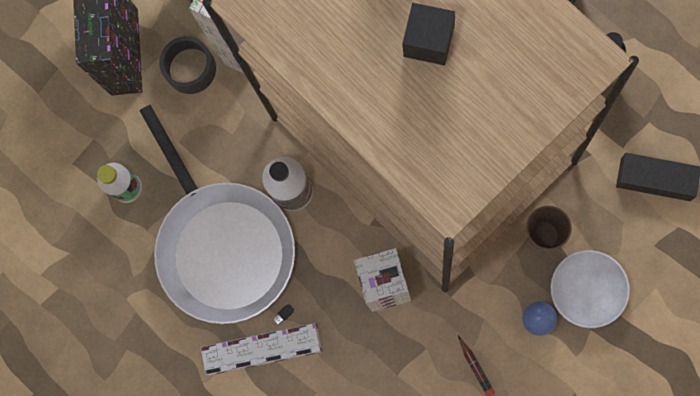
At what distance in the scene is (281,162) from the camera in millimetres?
1750

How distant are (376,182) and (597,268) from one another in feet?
1.736

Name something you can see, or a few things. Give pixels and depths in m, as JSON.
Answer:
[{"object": "cube", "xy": [428, 34], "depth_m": 1.292}, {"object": "block", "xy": [658, 176], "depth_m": 1.836}]

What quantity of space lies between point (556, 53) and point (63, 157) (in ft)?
3.273

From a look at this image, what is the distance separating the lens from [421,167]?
4.322ft

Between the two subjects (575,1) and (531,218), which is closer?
(531,218)

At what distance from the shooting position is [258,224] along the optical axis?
1918 mm

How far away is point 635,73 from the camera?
1.918 metres

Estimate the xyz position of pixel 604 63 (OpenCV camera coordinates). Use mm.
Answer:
(303, -160, 1322)

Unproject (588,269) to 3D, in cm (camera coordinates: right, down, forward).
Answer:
(39.9, 12.0, 186.1)

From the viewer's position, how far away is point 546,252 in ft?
6.155

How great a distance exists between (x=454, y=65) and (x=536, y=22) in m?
0.112

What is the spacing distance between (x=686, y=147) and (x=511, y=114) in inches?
26.94

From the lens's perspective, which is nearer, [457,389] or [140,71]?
[457,389]

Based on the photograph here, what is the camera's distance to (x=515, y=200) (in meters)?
1.690

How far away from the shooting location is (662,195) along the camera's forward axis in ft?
6.130

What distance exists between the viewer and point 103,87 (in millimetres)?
1932
